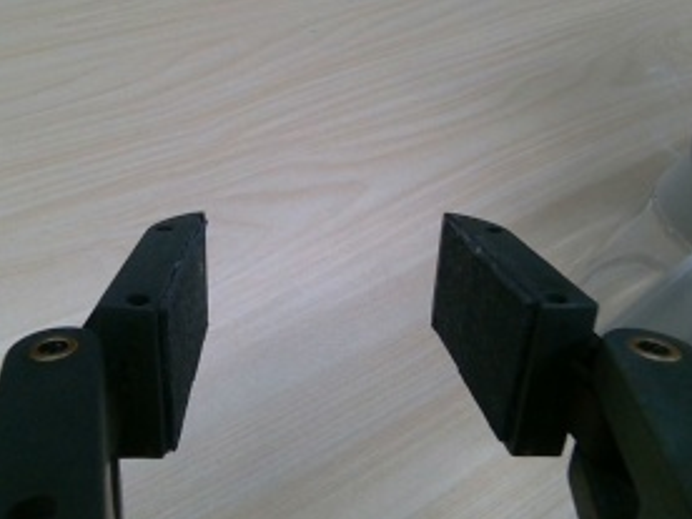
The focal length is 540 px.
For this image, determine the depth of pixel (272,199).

around 25.1 centimetres

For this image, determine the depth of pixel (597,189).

around 29.9 centimetres

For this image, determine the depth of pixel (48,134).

around 24.8 centimetres

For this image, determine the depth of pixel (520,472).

around 20.0 centimetres

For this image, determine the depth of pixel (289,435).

around 19.0 centimetres

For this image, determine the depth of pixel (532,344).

around 8.4 centimetres

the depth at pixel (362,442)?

around 19.4 centimetres

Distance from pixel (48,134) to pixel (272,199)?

around 11.4 centimetres

